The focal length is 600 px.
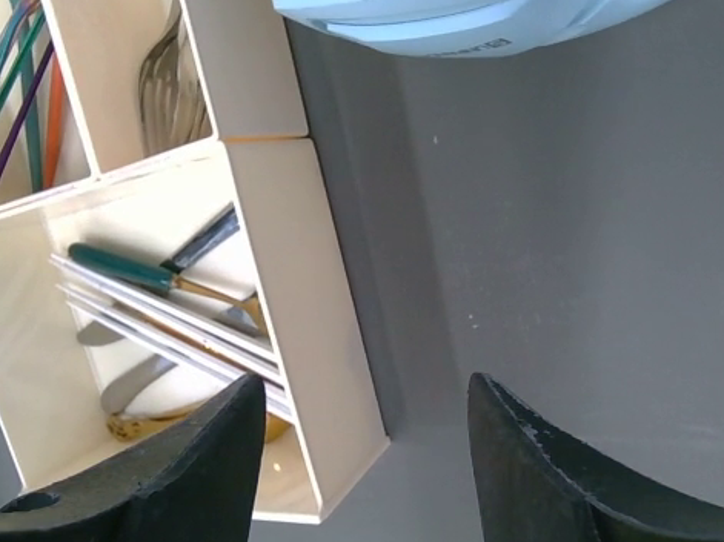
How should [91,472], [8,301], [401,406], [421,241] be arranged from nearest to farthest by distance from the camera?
[91,472], [421,241], [401,406], [8,301]

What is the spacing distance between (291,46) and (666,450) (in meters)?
0.255

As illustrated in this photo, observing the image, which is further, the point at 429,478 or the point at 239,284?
the point at 239,284

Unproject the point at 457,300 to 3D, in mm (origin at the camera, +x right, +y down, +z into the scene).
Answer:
(46, 14, 287)

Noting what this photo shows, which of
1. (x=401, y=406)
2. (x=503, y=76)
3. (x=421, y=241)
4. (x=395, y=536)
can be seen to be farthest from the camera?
(x=395, y=536)

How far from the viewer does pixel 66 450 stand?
39.5 cm

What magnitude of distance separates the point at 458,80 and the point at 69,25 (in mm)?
172

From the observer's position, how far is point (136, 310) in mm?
381

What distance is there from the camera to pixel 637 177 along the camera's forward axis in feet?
0.784

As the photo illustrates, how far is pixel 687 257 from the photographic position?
23.6 cm

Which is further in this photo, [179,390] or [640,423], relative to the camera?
[179,390]

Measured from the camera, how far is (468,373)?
0.959 feet

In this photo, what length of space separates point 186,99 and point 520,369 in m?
0.205

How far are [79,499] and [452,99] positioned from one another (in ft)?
0.759

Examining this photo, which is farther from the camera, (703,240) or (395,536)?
(395,536)

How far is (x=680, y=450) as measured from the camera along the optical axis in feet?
0.829

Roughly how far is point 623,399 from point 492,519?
17.1 cm

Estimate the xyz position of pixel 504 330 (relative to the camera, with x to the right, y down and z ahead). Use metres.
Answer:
(0.067, 0.028, 0.279)

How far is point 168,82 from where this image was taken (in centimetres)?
30.2

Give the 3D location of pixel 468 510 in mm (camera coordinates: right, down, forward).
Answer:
(56, 126, 309)

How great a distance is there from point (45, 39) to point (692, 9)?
0.313m

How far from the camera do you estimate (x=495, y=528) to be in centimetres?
11.3

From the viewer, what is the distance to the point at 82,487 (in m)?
0.080
